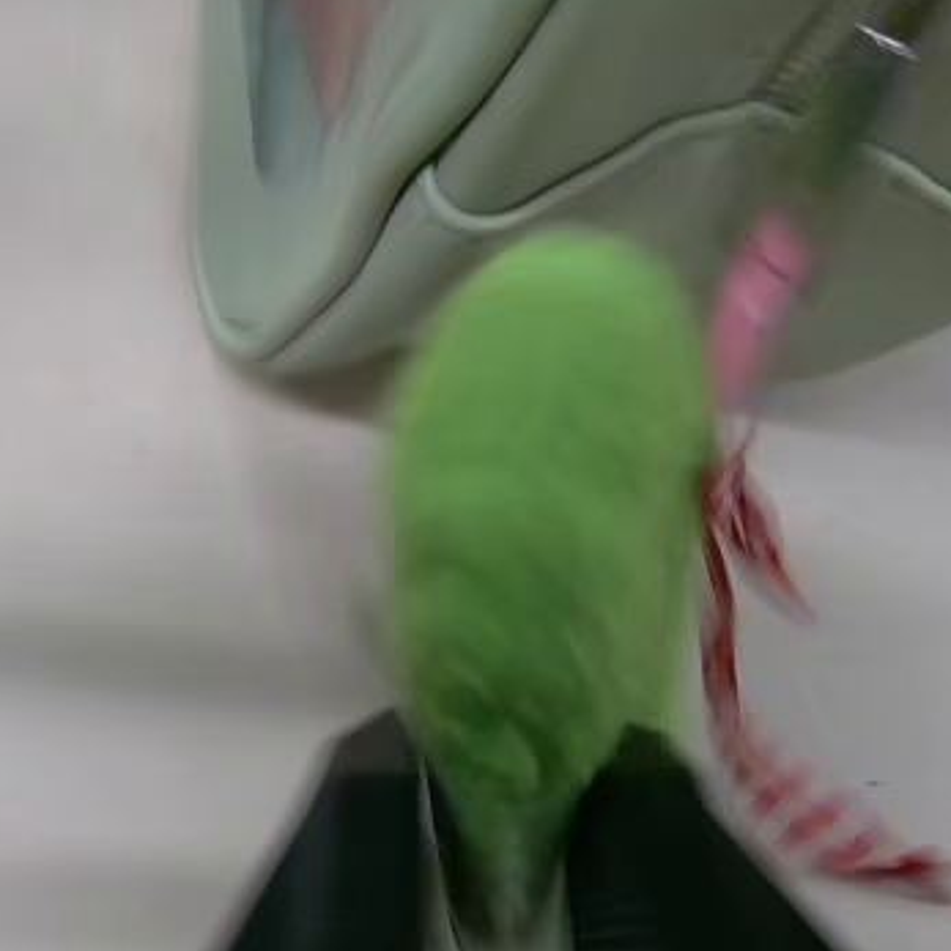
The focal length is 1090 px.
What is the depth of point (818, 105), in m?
0.104
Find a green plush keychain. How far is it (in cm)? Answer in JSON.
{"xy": [538, 554], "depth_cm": 7.8}
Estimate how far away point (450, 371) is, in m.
0.086
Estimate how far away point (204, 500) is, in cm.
16.8
